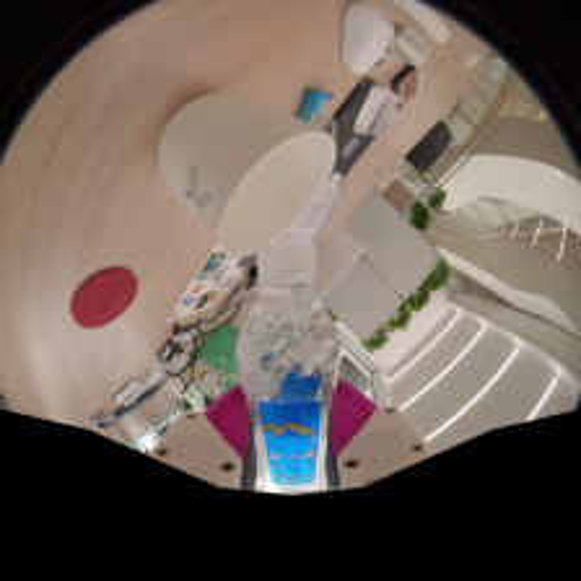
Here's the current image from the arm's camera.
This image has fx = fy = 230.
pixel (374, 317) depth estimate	2.76 m
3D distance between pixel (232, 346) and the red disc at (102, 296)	0.51 m
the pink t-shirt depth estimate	pink t-shirt not visible
